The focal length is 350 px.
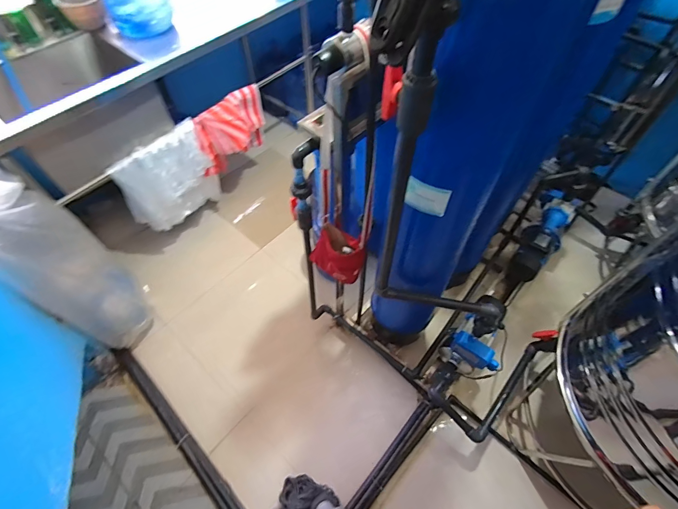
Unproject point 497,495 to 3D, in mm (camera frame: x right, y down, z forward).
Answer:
(562, 854, 1249)

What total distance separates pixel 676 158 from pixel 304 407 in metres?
1.878

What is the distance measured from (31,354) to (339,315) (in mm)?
1029

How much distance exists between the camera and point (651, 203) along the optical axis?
1511 millimetres

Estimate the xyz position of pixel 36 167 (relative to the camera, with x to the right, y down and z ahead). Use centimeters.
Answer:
(-106.7, -30.5, 124.4)

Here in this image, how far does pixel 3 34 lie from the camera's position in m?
1.282

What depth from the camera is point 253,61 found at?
221.1 cm

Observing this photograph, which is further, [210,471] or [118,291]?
[118,291]

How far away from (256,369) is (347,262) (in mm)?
726

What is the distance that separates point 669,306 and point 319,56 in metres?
0.898

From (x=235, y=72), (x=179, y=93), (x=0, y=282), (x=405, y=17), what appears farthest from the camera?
(x=235, y=72)

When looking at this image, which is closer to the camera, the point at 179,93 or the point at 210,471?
the point at 210,471

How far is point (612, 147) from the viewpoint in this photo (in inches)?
61.53

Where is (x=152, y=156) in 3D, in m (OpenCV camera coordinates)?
(-0.796, -0.418, 1.504)

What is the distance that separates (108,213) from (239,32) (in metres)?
1.288

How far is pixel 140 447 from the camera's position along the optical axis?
53.70 inches

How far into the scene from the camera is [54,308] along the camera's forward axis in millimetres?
1202

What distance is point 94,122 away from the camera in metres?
1.339

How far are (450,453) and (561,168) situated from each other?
59.82 inches

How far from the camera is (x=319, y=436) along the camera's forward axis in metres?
1.473

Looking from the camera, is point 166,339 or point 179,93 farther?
point 179,93

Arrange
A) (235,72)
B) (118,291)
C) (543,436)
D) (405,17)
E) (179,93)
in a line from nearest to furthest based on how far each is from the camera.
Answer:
(405,17) → (118,291) → (543,436) → (179,93) → (235,72)

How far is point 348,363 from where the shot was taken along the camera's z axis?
1615 mm
